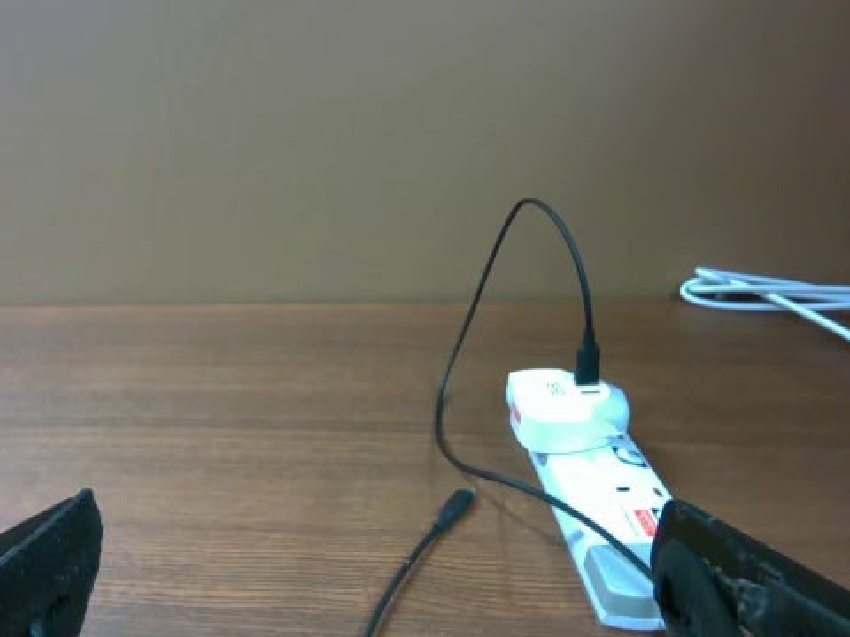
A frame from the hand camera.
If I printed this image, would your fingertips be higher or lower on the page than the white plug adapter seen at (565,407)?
The fingertips are lower in the image.
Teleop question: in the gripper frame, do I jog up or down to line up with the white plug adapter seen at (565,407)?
You'd move down.
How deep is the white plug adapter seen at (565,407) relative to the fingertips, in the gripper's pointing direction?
Close to 0.219 meters.
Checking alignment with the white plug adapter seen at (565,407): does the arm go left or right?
From what I can see, right.
